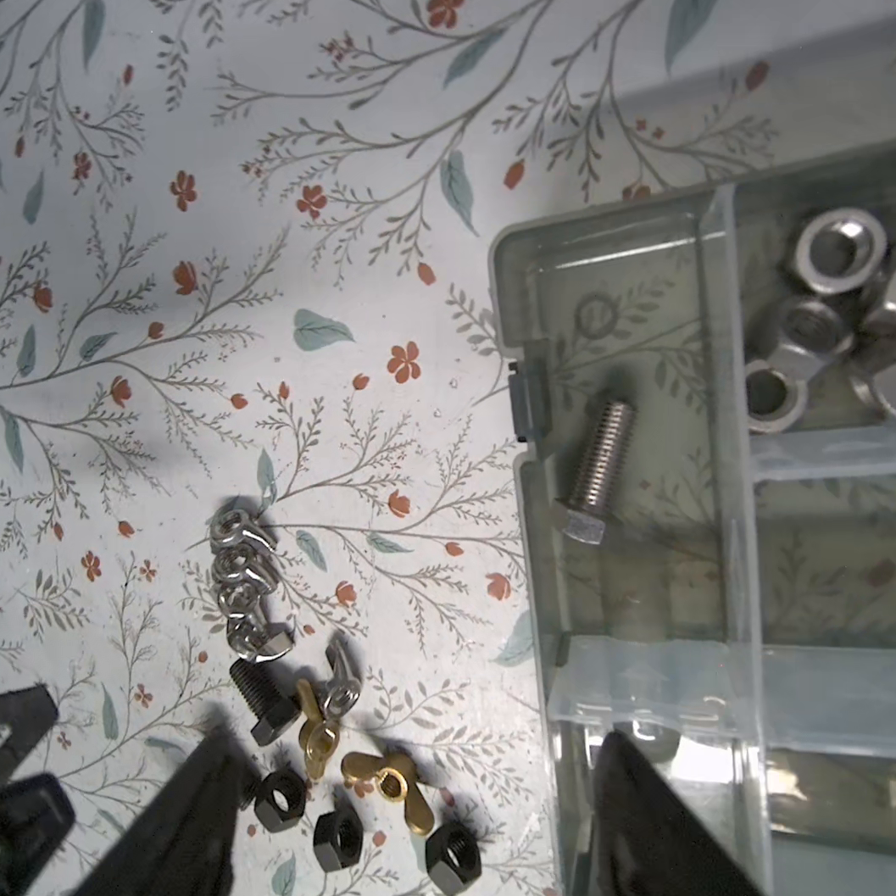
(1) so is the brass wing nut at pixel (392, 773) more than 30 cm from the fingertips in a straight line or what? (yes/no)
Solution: no
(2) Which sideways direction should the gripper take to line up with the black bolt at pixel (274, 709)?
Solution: left
